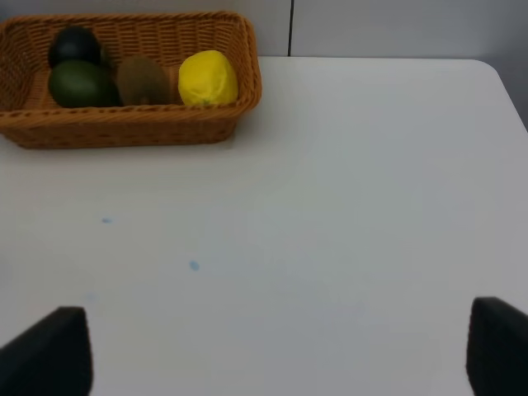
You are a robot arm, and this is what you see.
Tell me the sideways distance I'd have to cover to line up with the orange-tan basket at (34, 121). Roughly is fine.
About 19 cm to the left.

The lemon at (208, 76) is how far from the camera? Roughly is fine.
Approximately 46 cm.

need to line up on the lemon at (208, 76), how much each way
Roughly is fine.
Move the gripper 5 cm to the left and 0 cm up.

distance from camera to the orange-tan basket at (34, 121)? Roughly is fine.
I'd estimate 42 cm.

